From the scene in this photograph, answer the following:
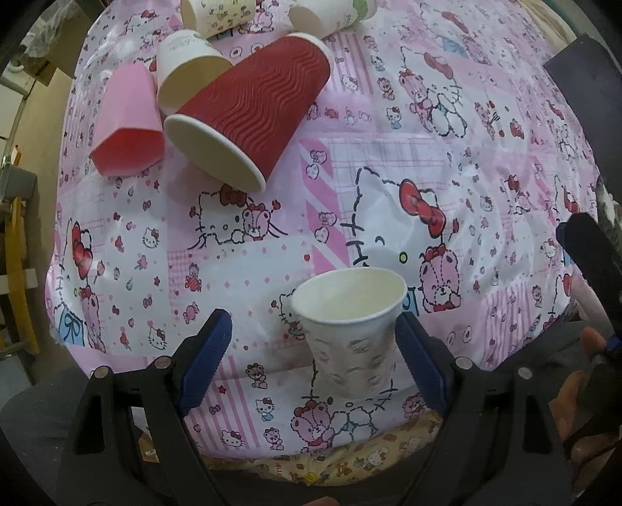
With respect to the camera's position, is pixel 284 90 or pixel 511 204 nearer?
pixel 284 90

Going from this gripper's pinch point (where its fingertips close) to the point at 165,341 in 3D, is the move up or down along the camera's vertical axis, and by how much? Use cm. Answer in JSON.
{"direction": "down", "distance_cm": 3.9}

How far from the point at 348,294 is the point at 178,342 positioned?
0.453 ft

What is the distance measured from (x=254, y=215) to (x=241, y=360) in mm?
116

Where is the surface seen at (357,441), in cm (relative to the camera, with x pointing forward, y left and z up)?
(18.9, -4.8, -20.2)

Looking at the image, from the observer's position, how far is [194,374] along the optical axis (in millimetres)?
70

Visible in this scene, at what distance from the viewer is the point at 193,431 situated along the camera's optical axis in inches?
5.77

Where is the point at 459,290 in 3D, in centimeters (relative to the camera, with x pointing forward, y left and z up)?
(19.7, -14.1, -4.0)

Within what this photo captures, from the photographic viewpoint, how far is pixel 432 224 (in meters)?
0.198

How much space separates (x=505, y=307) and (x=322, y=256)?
0.229 metres

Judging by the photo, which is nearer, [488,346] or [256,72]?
[256,72]

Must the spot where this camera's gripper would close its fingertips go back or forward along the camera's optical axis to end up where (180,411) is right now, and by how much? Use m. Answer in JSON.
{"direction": "back", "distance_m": 0.077}

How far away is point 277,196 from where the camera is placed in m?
0.193

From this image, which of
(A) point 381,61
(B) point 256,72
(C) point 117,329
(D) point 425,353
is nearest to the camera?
(D) point 425,353

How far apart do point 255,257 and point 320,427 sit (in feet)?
0.561

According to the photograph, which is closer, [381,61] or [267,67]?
[267,67]

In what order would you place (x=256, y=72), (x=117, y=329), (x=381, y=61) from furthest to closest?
1. (x=381, y=61)
2. (x=117, y=329)
3. (x=256, y=72)

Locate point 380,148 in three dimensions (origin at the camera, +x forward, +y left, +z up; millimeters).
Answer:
(202, -63, 94)

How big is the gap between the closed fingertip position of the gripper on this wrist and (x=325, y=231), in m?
0.076

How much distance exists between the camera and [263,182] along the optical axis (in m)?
0.144

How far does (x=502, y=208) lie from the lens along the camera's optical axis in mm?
213

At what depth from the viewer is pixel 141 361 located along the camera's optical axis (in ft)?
0.481

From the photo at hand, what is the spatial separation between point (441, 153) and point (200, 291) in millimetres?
260

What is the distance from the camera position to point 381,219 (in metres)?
0.192

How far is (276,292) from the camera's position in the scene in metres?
0.175

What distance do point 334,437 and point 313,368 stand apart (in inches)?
3.50

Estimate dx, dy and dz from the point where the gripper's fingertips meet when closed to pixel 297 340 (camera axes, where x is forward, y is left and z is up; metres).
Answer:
(0.043, 0.011, -0.035)
